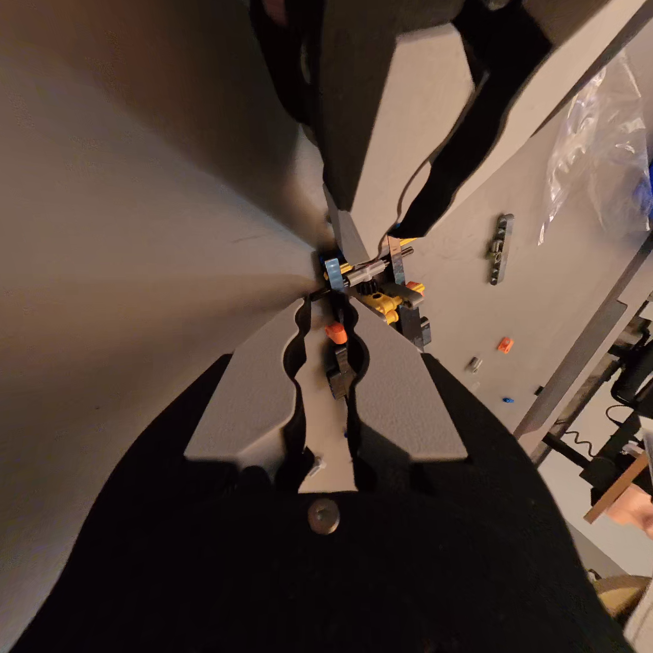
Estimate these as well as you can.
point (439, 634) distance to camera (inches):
1.5
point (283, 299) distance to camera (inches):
5.8
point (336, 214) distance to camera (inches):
3.6
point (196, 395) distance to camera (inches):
3.1
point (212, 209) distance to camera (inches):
4.5
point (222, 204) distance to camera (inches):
4.5
